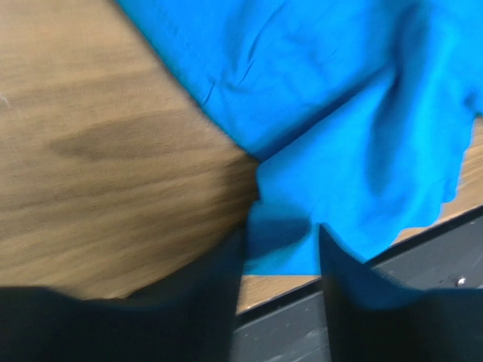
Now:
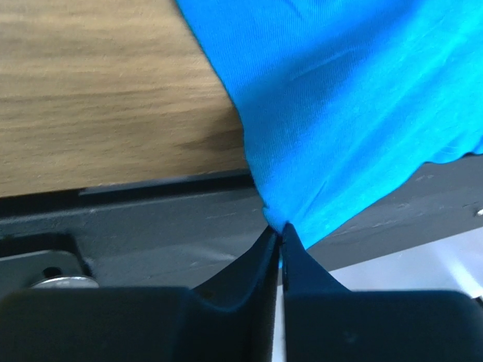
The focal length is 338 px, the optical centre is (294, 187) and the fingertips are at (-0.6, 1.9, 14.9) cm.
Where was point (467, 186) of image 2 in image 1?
[433, 266]
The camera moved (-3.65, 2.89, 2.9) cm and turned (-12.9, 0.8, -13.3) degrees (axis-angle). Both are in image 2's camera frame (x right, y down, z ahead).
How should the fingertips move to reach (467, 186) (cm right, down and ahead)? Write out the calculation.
In image 1: (433, 266)
Lens distortion: small
Corrected for the turn = (433, 266) rotated by (12.9, -0.8, 13.3) degrees = (410, 217)
Disparity in x = 410 - 467 = -57 px
Pixels from centre = 410 - 294 = 116 px
Depth = (focal length * move right - pixels from centre * move ahead) / disparity = (338 * (-3.65) - 116 * 2.9) / (-57) = (-1233.7 - 336.4) / (-57) = -1570.1 / (-57) = 27.5 cm
Right of the camera = (x - centre x) * depth / focal length = (467 - 294) * 27.5 / 338 = 14.1 cm
Down from the camera = (y - centre y) * depth / focal length = (186 - 187) * 27.5 / 338 = -0.1 cm
From the fingertips = (right, down, depth) - fingertips = (14.1, -0.1, 27.5) - (-0.6, 1.9, 14.9) = (14.7, -2.0, 12.6) cm
Between the fingers? no
